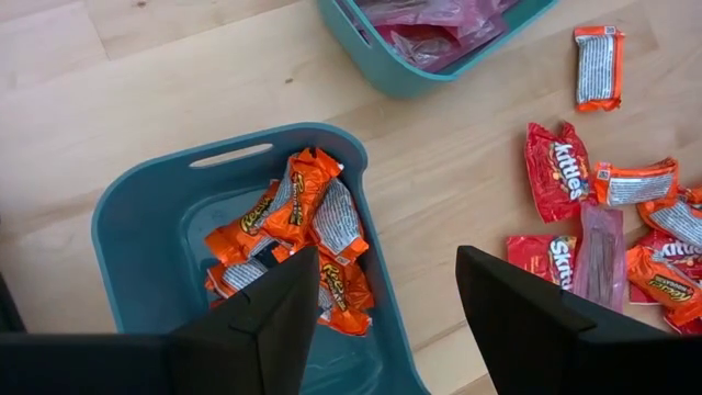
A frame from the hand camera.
Prompt: so is the orange candy wrapper @ (656, 278) left of the tool tip or what
Options: Yes | No
Response: No

Prompt: Are my finger tips less than 50 centimeters off from the pink wrapper @ (600, 263)?
Options: Yes | No
Response: Yes

Prompt: How much more must the gripper move forward for its fingers to be level with the orange candy wrapper @ (656, 278)?
Options: 15 centimeters | 2 centimeters | 4 centimeters | 8 centimeters
Response: 15 centimeters

